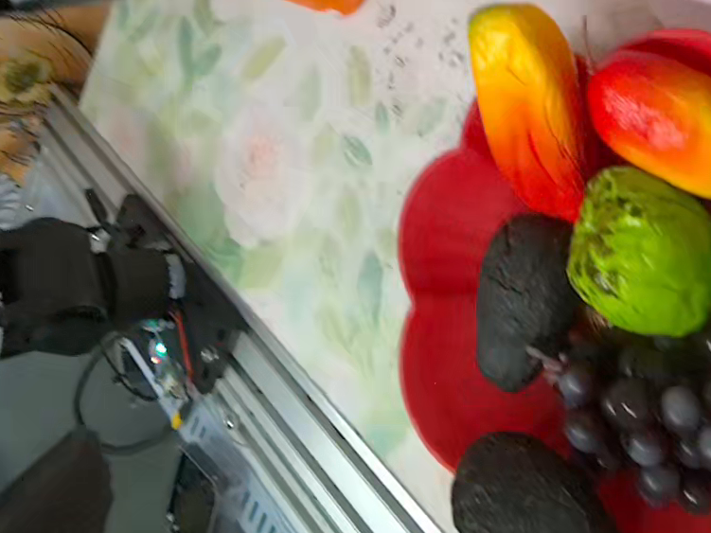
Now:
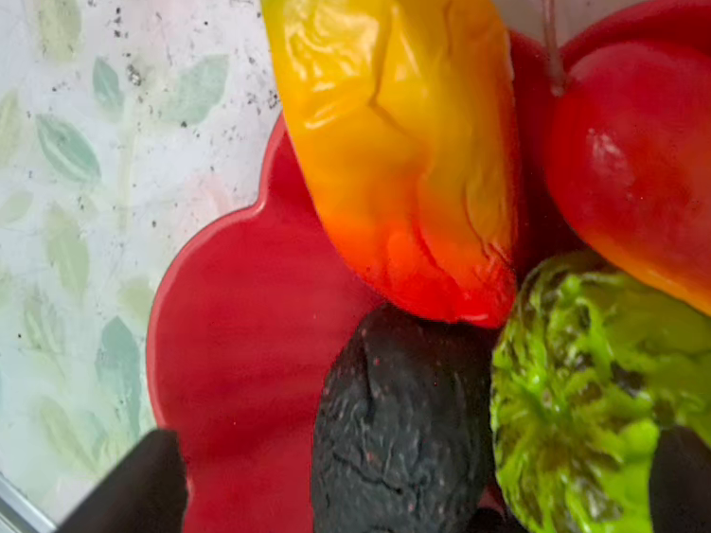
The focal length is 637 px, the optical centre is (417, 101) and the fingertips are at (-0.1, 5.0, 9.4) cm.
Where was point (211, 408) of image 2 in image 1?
[425, 270]
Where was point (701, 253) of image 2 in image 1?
[657, 139]
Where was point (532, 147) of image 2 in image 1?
[587, 107]
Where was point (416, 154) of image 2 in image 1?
[529, 95]
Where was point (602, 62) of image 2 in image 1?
[614, 59]
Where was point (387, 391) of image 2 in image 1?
[517, 241]
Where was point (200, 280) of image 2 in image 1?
[425, 193]
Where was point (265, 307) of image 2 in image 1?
[456, 216]
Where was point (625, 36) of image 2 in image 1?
[625, 49]
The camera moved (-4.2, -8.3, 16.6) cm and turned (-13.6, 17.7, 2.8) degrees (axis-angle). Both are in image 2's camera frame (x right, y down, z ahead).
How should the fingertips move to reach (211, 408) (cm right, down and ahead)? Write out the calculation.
Same point in image 1: (425, 270)
Lens distortion: small
With the camera's turn undone = (425, 270) rotated by (13.6, -17.7, -2.8) degrees = (230, 122)
Parallax in y = 122 - 408 = -286 px
Pixels from centre = 122 - 101 = 21 px
Depth = (focal length · move down - pixels from centre · move ahead) / parallax = (637 · (-8.3) - 21 · 16.6) / (-286) = (-5287.1 - 348.6) / (-286) = -5635.7 / (-286) = 19.7 cm
Right of the camera ≈ -6.3 cm
Down from the camera ≈ 8.8 cm
Offset = (right, down, depth) - fingertips = (-6.3, 8.8, 19.7) - (-0.1, 5.0, 9.4) = (-6.2, 3.8, 10.3) cm
Between the fingers? no
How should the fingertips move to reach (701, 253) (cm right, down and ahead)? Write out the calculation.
Same point in image 1: (657, 139)
Lens distortion: small
With the camera's turn undone = (657, 139) rotated by (13.6, -17.7, -2.8) degrees = (449, -19)
Parallax in y = -19 - 253 = -272 px
Pixels from centre = -19 - 101 = -120 px
Depth = (focal length · move down - pixels from centre · move ahead) / parallax = (637 · (-8.3) - (-120) · 16.6) / (-272) = (-5287.1 - (-1992)) / (-272) = -3295.1 / (-272) = 12.1 cm
Right of the camera ≈ 5.4 cm
Down from the camera ≈ 2.7 cm
Offset = (right, down, depth) - fingertips = (5.4, 2.7, 12.1) - (-0.1, 5.0, 9.4) = (5.5, -2.3, 2.7) cm
Between the fingers? no
